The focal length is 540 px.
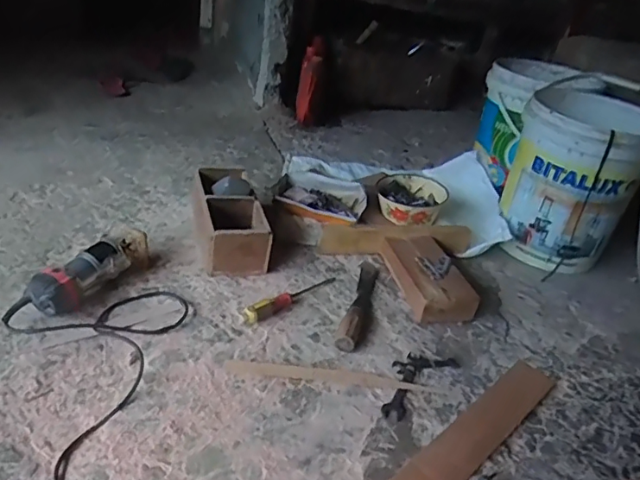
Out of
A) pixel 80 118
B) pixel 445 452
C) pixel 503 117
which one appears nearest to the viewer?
pixel 445 452

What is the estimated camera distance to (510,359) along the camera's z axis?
102.9 centimetres

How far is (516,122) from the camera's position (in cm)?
143.4

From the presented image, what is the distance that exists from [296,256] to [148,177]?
485 mm

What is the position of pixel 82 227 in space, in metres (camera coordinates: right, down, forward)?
(-0.516, -0.027, 1.184)

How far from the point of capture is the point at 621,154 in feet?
3.698

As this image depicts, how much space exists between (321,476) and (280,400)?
0.147 metres

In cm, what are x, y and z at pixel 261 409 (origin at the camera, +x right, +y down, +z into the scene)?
(-9.1, 26.3, 84.5)

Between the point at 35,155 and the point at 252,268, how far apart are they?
2.309 feet

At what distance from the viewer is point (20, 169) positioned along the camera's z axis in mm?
1332

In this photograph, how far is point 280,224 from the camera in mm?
1266

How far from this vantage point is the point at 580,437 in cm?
89.7

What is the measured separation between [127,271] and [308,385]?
1.440ft

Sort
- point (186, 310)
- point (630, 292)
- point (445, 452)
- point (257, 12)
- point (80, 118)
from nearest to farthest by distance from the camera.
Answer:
point (445, 452) → point (186, 310) → point (630, 292) → point (80, 118) → point (257, 12)

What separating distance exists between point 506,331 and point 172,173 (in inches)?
36.21

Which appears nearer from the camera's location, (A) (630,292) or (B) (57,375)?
(B) (57,375)

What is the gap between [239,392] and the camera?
86.8 centimetres

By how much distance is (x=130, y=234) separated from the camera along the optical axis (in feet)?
3.484

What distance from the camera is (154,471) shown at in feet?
2.417

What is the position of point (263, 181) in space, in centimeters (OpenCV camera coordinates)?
(-15.2, -15.7, 147.1)

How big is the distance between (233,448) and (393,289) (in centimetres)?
50.0

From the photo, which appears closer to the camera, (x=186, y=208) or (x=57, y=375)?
(x=57, y=375)

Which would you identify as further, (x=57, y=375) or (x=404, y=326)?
(x=404, y=326)
